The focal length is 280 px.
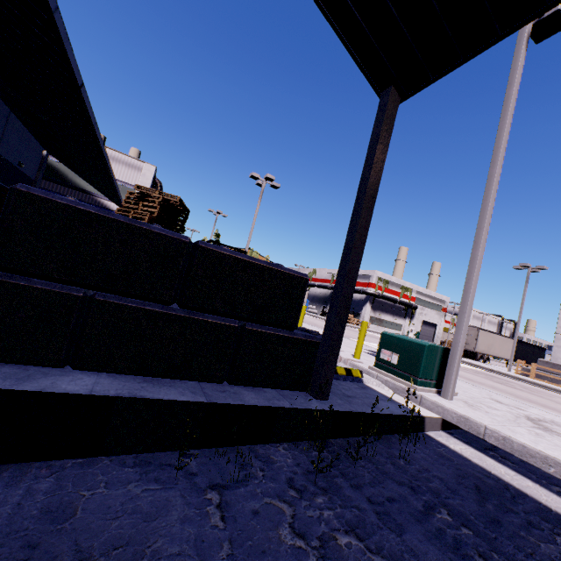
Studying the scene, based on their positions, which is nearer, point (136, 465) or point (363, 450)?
point (136, 465)

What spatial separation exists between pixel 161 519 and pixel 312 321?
94.9 ft

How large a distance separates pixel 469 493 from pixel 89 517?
14.0ft

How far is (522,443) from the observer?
4.36 meters

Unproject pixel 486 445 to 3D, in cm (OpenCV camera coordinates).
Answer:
(381, 306, 520)

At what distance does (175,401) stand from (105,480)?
90 centimetres

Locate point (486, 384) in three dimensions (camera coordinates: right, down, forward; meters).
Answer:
(9.85, 4.96, 13.39)

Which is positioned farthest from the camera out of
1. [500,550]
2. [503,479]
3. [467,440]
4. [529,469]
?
[467,440]

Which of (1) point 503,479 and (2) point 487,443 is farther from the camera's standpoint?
(2) point 487,443

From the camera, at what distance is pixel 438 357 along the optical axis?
6535 mm

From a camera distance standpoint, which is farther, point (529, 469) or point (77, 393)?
point (529, 469)

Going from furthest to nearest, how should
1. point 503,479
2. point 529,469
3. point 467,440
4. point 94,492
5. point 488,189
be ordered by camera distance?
point 488,189
point 467,440
point 529,469
point 503,479
point 94,492

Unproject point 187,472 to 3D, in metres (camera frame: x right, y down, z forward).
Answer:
(-1.00, 2.06, 3.00)

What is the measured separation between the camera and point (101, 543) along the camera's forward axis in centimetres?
209

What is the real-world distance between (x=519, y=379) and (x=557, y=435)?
20.4 meters

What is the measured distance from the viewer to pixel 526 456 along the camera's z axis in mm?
4285

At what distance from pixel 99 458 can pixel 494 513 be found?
454cm

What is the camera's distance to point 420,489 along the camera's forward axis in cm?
349

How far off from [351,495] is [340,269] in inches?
124

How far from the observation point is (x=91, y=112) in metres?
8.76

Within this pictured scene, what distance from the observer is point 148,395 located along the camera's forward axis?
3.22 m

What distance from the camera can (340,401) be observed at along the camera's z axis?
4.87 m

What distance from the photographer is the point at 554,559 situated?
2.78 meters
